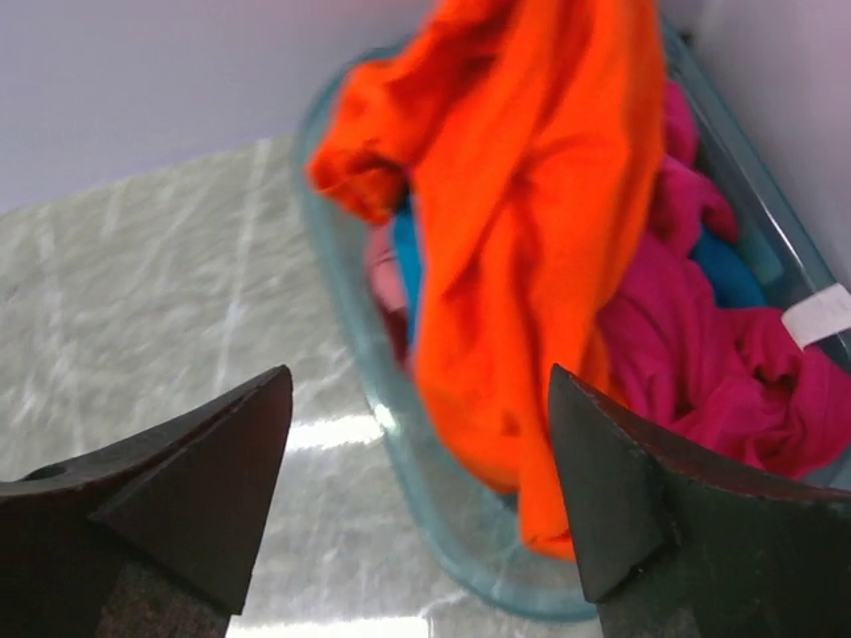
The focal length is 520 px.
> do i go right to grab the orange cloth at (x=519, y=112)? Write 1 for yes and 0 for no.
1
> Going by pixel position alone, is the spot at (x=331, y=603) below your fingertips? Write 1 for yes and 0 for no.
1
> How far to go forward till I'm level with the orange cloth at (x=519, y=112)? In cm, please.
12.7 centimeters
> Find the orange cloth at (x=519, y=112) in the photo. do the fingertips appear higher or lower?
lower
